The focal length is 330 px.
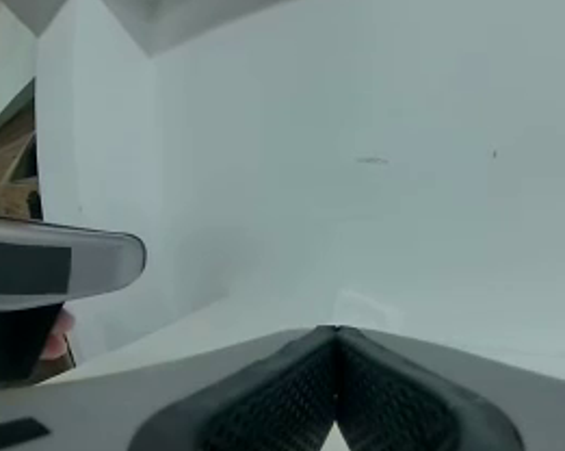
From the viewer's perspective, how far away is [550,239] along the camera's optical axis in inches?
12.81

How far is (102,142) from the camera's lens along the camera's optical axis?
0.707m

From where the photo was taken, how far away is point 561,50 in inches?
10.31

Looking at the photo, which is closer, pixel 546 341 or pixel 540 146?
pixel 540 146

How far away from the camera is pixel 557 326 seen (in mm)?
339

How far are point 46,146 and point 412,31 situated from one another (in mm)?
934

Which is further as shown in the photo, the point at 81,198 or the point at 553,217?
the point at 81,198

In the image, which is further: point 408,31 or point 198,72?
point 198,72

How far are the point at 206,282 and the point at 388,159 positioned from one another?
50.7 cm

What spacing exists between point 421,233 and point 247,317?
360 mm

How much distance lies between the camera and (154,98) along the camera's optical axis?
0.762m

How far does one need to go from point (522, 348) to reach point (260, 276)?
0.460 metres

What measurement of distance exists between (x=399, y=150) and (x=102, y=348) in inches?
31.65

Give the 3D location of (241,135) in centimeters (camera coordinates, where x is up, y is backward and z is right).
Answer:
(16.5, -60.0, -8.0)

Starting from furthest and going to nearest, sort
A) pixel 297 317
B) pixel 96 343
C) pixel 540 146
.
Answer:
pixel 96 343 → pixel 297 317 → pixel 540 146

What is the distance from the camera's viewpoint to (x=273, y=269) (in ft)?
2.032

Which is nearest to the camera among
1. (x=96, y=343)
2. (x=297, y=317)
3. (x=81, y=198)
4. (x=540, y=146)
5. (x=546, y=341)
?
(x=540, y=146)

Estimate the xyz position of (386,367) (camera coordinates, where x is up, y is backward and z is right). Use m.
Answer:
(-0.040, -0.086, 0.027)

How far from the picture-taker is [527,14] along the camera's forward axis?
0.274 meters

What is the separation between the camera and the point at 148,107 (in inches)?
30.39

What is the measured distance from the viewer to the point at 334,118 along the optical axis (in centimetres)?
47.4

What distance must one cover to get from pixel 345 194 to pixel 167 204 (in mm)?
485

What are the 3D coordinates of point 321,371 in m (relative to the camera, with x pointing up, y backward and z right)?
(-0.047, -0.104, 0.011)
